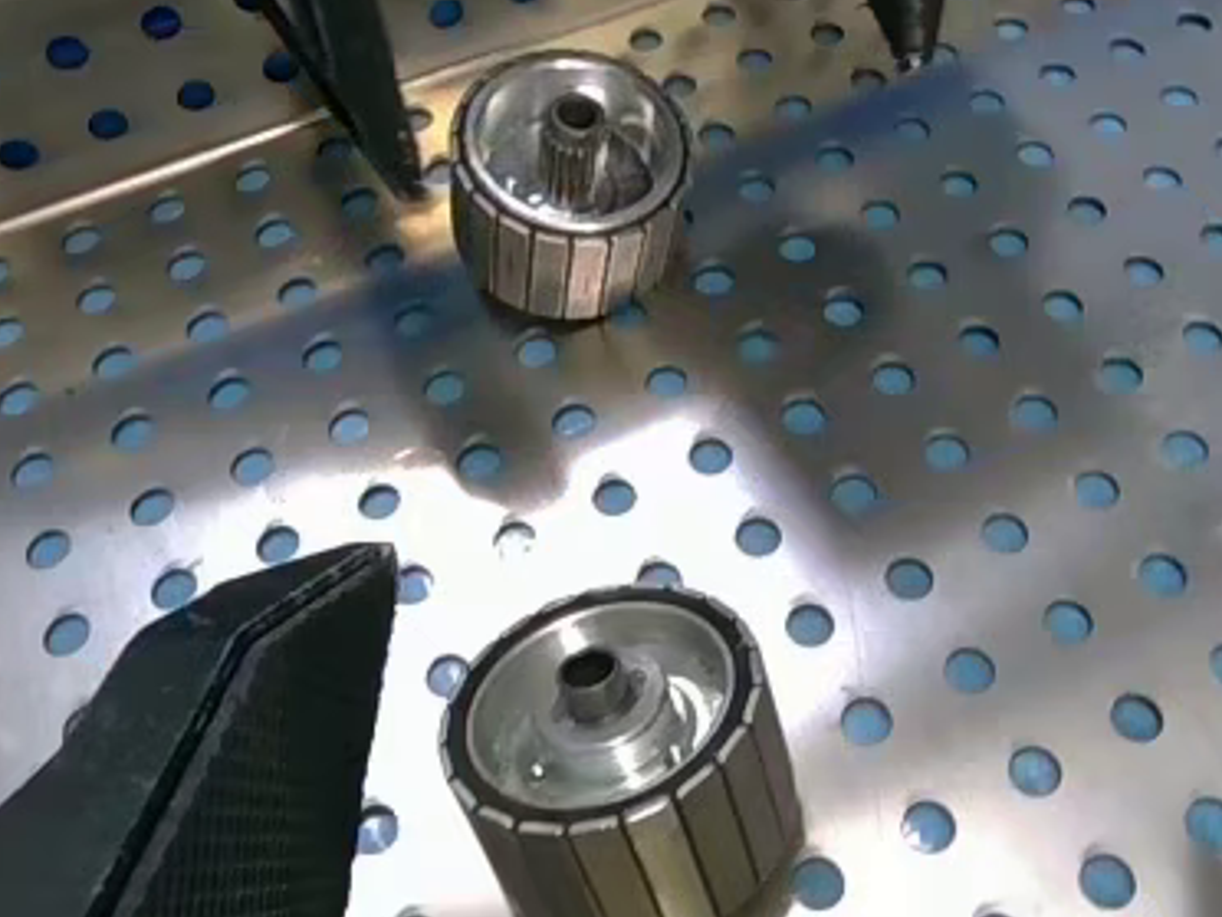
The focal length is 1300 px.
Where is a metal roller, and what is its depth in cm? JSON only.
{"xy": [612, 741], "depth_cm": 13.6}
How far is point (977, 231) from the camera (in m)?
0.207
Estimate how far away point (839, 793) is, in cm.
15.8
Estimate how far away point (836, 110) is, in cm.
22.5
